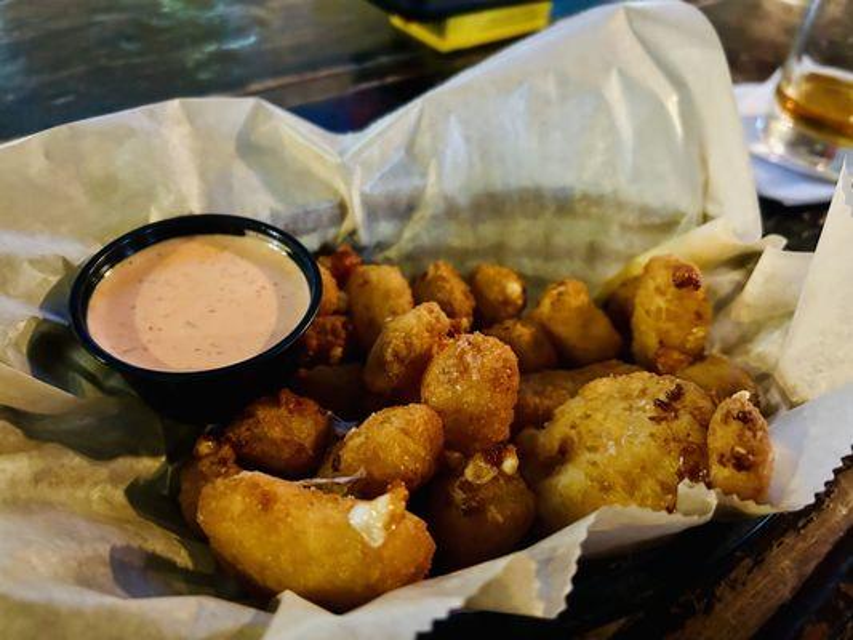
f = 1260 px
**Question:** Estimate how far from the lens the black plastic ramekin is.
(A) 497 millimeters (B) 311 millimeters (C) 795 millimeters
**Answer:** B

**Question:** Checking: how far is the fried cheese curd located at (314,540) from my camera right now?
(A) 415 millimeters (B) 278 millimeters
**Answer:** B

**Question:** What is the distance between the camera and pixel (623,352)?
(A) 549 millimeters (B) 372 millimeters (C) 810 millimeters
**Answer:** B

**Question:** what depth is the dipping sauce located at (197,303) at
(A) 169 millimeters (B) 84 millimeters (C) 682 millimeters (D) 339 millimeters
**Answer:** D

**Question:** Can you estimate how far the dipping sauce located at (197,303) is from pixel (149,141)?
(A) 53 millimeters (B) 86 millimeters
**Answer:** A

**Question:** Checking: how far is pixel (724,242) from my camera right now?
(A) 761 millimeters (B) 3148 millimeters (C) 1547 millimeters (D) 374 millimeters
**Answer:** D

